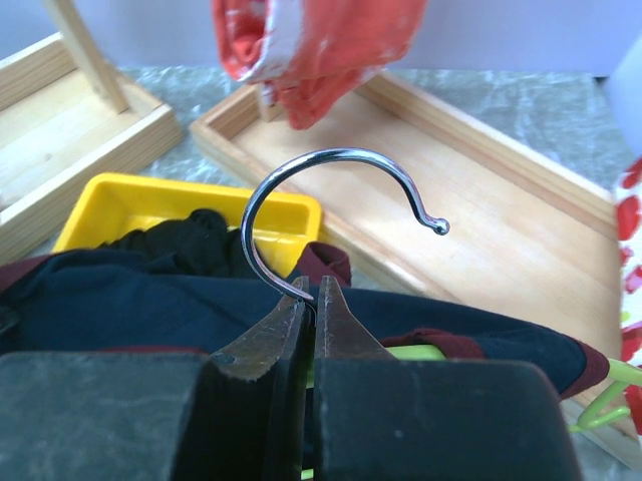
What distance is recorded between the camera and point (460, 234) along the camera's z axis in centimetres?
45.7

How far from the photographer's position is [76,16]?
1.384ft

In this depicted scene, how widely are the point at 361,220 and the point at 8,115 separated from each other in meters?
0.496

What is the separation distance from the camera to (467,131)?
489 millimetres

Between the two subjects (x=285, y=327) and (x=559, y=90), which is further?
(x=559, y=90)

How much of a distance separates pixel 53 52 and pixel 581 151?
741 millimetres

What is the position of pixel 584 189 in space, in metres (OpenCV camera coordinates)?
(0.288, -0.055, 0.440)

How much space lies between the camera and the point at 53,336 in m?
0.252

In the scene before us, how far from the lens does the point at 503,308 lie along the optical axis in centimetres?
41.5

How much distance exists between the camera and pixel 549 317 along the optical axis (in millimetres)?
411

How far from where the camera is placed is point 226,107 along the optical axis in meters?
0.480

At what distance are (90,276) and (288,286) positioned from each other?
204 mm

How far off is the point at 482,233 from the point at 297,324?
0.408 m

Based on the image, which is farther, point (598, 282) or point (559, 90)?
point (559, 90)

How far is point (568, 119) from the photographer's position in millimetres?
565

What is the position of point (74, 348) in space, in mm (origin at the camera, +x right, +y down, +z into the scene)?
(-163, 70, 250)

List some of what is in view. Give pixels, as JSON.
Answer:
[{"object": "hanger", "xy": [341, 152]}]
